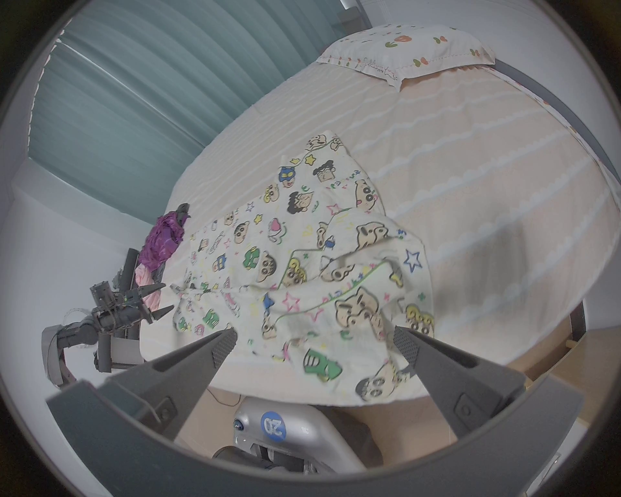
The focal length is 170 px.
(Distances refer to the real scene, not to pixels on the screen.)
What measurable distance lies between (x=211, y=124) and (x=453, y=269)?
180.3cm

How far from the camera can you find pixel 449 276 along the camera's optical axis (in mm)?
152

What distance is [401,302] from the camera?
0.551 ft

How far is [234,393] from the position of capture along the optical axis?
26.4cm

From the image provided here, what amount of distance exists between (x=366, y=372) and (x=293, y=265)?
160mm

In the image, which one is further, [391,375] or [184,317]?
[184,317]

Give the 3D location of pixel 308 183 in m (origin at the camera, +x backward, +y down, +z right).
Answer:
(-0.296, -0.119, -0.002)

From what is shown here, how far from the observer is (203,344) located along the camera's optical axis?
63 millimetres

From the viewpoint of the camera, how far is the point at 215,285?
35.1 centimetres

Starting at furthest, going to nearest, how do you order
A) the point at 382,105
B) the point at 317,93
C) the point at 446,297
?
the point at 317,93 > the point at 382,105 > the point at 446,297

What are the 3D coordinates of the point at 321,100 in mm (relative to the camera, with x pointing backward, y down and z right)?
(-419, -465, 36)

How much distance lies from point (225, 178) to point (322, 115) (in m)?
0.40

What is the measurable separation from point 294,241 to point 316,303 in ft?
0.37

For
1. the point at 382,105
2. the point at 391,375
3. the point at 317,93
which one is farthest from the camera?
the point at 317,93

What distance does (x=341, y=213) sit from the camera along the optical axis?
0.768 feet

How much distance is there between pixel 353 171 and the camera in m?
0.25

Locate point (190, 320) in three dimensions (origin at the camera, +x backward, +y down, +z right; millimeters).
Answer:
(-337, 174, -291)

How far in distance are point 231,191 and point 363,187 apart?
0.41 metres

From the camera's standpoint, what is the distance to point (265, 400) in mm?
229

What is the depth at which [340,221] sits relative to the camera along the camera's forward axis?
22.5cm

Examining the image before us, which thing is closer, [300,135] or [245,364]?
[245,364]

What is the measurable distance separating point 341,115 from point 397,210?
30.2 centimetres

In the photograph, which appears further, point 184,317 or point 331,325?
point 184,317
